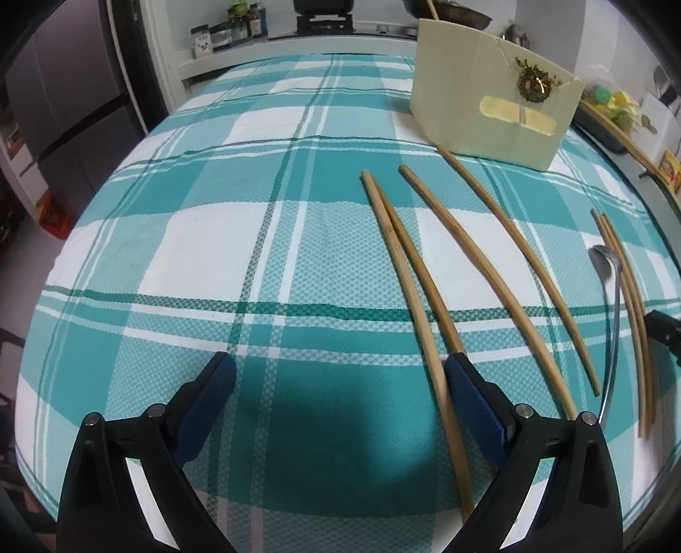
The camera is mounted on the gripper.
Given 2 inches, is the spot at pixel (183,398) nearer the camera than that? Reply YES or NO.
NO
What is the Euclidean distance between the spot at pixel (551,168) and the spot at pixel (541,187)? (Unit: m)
0.073 meters
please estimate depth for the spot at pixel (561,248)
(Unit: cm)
14.9 centimeters
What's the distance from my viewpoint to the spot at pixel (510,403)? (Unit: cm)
6.8 centimeters
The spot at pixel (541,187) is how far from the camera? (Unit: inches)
7.4 inches
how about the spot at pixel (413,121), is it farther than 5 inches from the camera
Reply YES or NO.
YES
